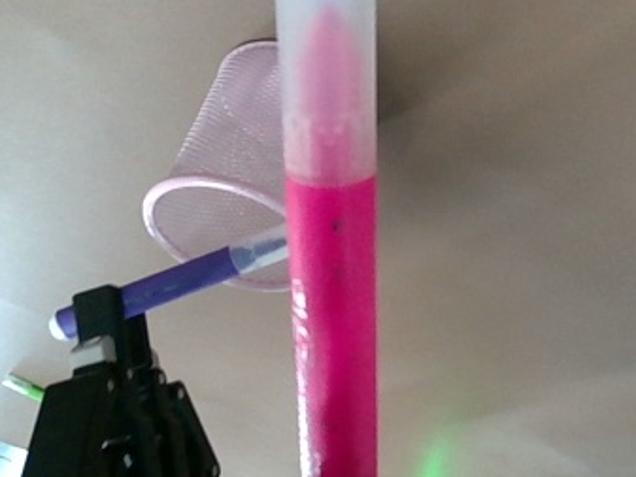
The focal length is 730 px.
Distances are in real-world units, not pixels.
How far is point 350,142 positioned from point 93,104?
0.391m

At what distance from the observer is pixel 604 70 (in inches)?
12.93

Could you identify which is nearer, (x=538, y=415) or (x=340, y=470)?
(x=340, y=470)

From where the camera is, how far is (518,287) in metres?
0.494

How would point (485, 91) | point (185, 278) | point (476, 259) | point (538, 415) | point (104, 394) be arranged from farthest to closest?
point (538, 415) → point (476, 259) → point (104, 394) → point (185, 278) → point (485, 91)

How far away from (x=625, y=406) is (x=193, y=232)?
40.5 centimetres

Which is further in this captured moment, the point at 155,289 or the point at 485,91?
the point at 155,289

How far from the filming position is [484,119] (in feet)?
1.235

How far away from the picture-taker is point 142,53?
1.372 ft

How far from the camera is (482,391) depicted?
646mm

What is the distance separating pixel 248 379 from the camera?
796 mm

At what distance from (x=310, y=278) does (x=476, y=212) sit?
33.5 centimetres

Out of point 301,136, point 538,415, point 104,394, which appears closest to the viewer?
point 301,136

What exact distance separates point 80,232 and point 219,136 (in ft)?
1.057

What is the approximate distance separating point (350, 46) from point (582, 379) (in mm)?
531

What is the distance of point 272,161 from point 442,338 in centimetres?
30.2

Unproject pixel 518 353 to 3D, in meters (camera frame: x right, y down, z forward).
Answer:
(0.160, 0.092, 0.570)

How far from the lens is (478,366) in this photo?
609 millimetres

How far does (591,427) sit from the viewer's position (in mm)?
644

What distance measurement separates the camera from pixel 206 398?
0.895 metres

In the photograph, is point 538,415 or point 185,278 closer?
point 185,278

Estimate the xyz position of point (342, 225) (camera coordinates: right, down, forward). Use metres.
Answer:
(0.004, -0.002, 0.116)

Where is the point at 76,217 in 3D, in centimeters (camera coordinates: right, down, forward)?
(-19.0, -1.6, 60.1)
